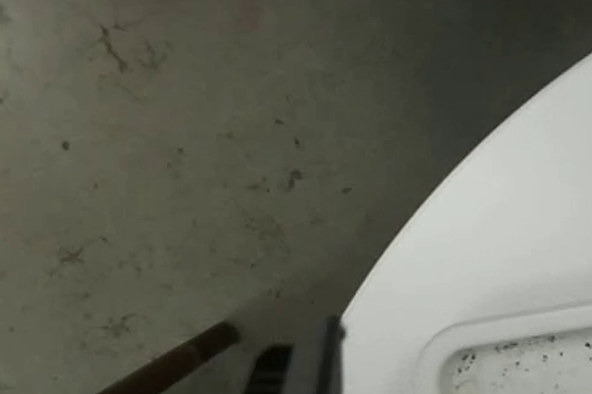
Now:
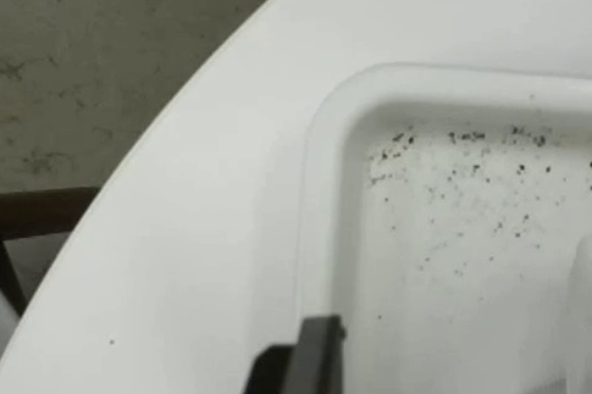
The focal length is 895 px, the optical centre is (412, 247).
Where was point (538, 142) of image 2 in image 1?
[550, 339]
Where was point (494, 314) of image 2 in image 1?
out of view
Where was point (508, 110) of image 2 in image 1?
[529, 335]
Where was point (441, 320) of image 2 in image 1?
out of view
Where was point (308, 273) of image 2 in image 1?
out of view
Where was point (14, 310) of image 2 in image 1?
out of view
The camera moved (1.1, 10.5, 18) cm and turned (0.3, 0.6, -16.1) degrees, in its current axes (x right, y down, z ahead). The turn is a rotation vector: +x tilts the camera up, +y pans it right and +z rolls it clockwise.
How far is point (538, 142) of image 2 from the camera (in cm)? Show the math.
Same point in image 1: (550, 339)
Lens distortion: small
With the camera's turn undone = (550, 339) rotated by (-0.3, -0.6, 16.1) degrees = (509, 377)
Disparity in y = 377 - 142 = 235 px
Pixels from centre = 377 - 247 = 130 px
Depth = (focal length × move down - pixels from centre × move ahead) / disparity = (895 × 10.5 - 130 × 18) / 235 = (9397.5 - 2340) / 235 = 7057.5 / 235 = 30.0 cm
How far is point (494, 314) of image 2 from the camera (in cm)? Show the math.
Same point in image 1: out of view, so can't triangulate
Depth ≈ 30.3 cm
